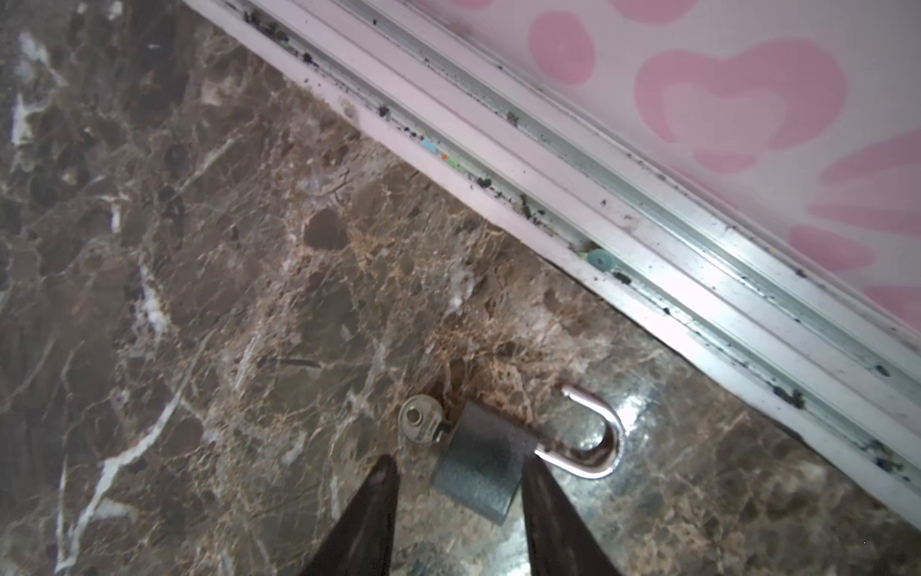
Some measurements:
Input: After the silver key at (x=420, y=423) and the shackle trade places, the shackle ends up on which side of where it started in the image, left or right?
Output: left
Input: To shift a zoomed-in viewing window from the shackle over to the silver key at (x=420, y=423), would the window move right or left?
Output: left
